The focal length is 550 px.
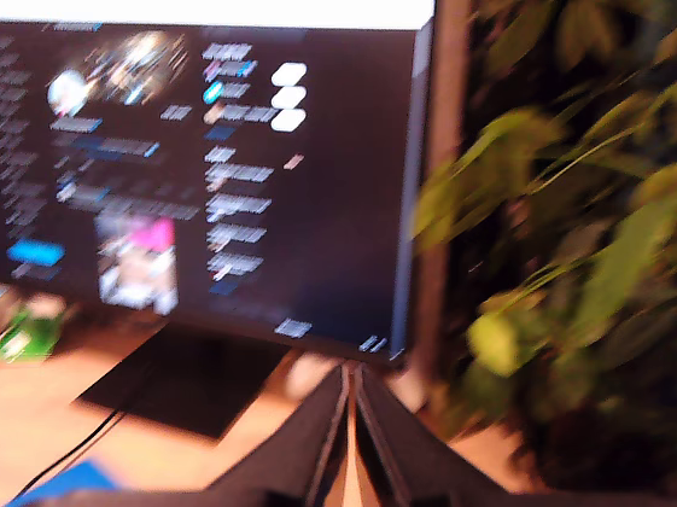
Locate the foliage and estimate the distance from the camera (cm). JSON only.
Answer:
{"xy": [575, 238], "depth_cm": 44.0}

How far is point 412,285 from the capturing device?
0.471 m

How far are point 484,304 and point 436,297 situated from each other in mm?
104

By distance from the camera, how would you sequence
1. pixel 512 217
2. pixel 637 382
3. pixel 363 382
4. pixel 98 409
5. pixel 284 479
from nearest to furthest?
pixel 284 479 → pixel 363 382 → pixel 637 382 → pixel 512 217 → pixel 98 409

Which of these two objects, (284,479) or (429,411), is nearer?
(284,479)

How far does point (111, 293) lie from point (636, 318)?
494 mm

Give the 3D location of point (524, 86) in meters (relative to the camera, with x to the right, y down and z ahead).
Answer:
(0.162, -0.146, 0.482)

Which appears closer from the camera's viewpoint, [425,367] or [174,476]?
[174,476]

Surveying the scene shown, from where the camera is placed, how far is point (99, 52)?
50.8cm

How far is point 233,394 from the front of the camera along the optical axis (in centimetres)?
63.3

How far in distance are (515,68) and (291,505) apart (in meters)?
0.484

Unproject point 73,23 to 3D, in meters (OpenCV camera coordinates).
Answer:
(-0.242, -0.210, 0.509)

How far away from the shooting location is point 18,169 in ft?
1.902

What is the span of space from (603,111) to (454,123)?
0.121 metres

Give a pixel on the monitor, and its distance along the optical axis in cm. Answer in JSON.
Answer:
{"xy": [190, 153], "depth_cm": 50.5}

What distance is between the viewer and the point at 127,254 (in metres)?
0.564

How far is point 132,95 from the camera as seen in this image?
0.509m

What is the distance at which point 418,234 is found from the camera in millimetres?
455

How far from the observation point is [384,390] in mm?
114
